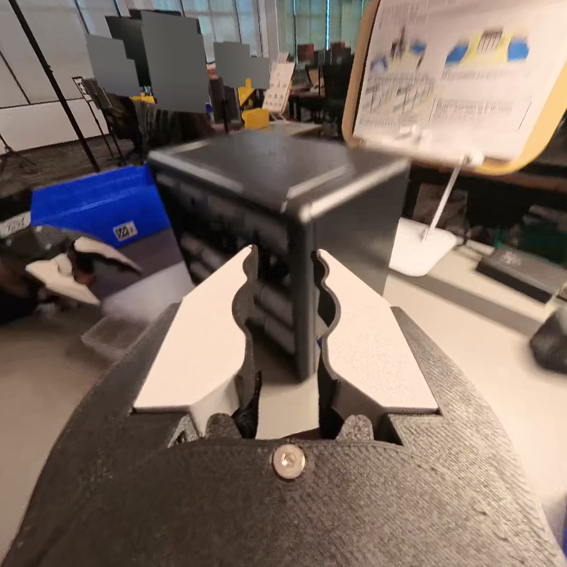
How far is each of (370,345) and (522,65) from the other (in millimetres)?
479

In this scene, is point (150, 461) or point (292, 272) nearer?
point (150, 461)

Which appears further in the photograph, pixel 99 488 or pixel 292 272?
pixel 292 272

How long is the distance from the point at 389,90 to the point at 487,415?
55.7 cm

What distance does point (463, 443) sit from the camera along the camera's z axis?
0.190 ft

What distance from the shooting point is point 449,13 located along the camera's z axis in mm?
367

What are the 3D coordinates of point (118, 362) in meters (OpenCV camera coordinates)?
(-0.044, 0.021, 0.075)

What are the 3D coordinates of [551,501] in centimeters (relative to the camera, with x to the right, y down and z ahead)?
(22.3, 17.9, 22.1)

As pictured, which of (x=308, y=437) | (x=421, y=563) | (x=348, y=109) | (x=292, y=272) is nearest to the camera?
(x=421, y=563)

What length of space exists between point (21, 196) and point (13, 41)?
24.682 ft

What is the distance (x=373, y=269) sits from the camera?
11.90 inches

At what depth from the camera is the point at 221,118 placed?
2063mm

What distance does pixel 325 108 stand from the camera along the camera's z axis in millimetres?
3845

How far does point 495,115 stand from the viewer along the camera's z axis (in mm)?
362

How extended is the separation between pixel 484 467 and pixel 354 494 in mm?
29

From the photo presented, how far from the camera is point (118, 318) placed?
0.424 meters

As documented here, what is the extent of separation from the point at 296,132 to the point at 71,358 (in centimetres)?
260.5

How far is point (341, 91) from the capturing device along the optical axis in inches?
137.62

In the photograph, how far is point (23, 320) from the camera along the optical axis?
438 millimetres

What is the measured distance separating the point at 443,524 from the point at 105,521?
0.179 feet

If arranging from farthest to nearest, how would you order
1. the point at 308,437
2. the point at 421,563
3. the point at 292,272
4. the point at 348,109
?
1. the point at 348,109
2. the point at 308,437
3. the point at 292,272
4. the point at 421,563

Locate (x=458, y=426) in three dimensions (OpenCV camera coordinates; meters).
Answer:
(0.040, 0.032, 0.061)

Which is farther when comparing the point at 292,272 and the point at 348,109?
the point at 348,109
